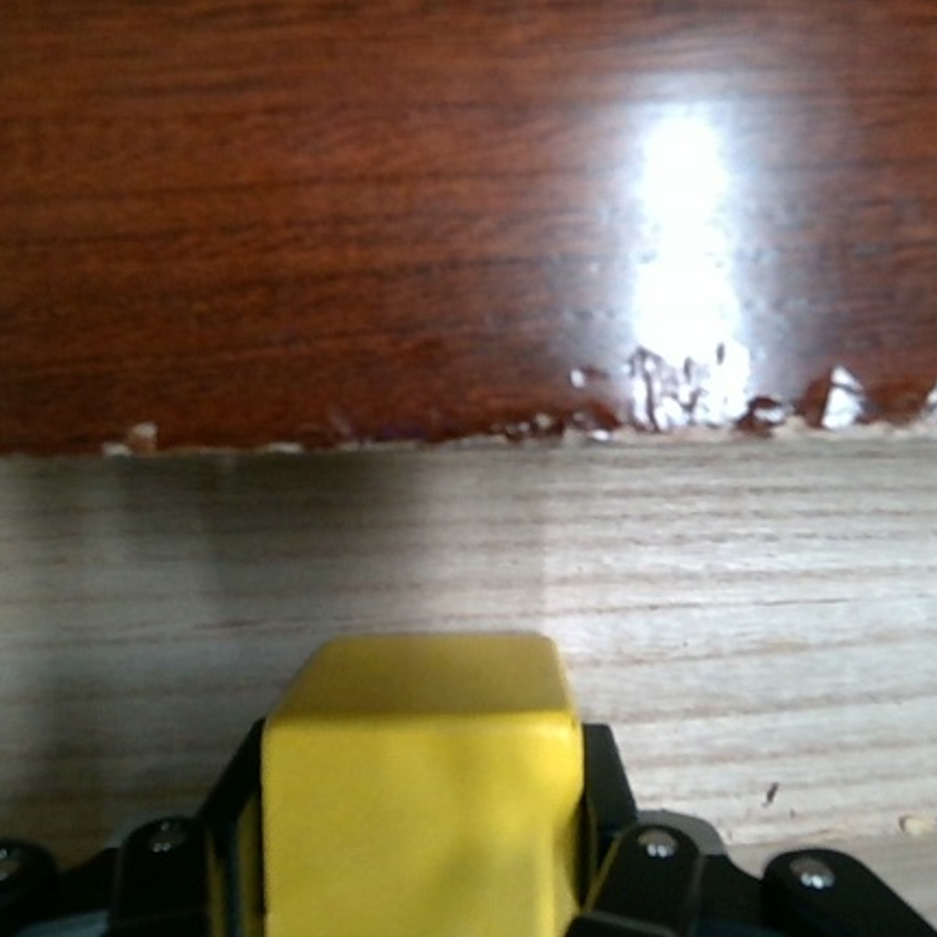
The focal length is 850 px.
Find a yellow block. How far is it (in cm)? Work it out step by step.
Position in the image: (423, 770)
Edge pixels: (264, 808), (578, 808)
Size in pixels = 578 − 264 = 314 px
Actual size ≈ 4.8 cm
Distance = focal length × actual size / size in pixels = 850 × 4.8 / 314 = 13.0 cm
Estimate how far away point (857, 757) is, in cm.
18.8
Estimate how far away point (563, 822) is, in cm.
13.0
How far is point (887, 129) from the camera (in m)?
0.094
